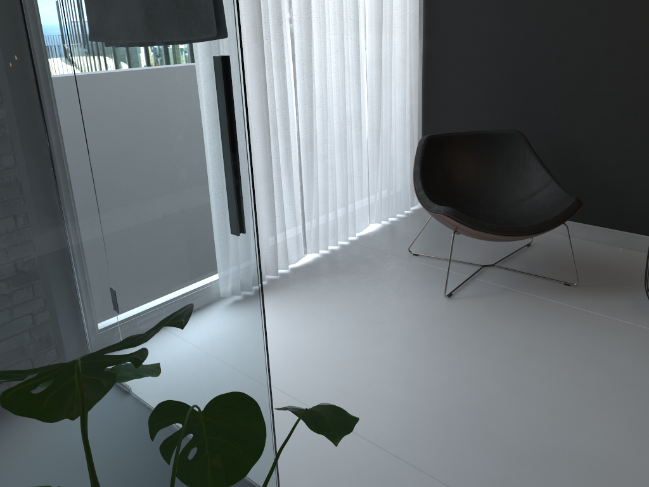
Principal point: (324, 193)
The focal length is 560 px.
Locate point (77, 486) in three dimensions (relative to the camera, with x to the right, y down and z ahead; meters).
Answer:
(-0.50, 0.59, 1.13)

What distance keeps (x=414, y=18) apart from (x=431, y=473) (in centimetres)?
277

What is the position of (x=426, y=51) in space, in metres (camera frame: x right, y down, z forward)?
(0.69, -0.96, 3.78)

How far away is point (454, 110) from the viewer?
3753 millimetres

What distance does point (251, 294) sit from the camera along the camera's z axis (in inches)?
55.4

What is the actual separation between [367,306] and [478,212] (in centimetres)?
83

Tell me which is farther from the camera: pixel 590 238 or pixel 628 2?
pixel 590 238

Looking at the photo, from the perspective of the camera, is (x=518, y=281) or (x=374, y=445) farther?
(x=518, y=281)

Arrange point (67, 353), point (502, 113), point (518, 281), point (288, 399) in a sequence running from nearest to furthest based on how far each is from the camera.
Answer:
point (67, 353), point (288, 399), point (518, 281), point (502, 113)

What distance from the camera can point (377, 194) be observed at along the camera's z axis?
370cm

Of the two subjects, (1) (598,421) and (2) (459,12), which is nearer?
(1) (598,421)

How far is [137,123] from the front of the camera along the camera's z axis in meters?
1.10

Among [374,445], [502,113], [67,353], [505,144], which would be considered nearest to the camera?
[67,353]

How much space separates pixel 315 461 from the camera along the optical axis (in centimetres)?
178

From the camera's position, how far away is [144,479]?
126cm

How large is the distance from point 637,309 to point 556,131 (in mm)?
1180

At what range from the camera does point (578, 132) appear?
3248 millimetres

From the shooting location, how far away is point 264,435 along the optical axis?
38.7 inches

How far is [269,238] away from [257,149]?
49cm

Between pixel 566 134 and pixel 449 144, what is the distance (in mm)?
717

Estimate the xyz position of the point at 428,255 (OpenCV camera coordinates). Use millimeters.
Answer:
(602, 360, 3230)

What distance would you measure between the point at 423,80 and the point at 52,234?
3193mm

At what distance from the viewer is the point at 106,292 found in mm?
1108
